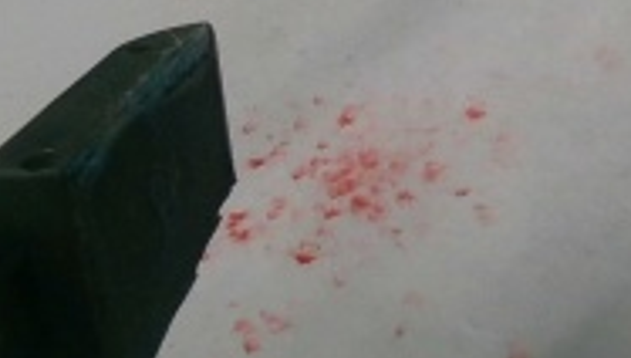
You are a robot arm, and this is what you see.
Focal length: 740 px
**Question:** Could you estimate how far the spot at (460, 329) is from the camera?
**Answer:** 146 mm

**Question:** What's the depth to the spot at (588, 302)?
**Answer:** 138 mm

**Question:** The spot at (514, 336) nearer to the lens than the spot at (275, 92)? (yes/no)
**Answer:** Yes

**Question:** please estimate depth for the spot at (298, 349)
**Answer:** 158 mm

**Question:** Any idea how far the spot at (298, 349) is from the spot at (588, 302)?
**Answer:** 60 mm

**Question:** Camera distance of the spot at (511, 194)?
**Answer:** 156 mm

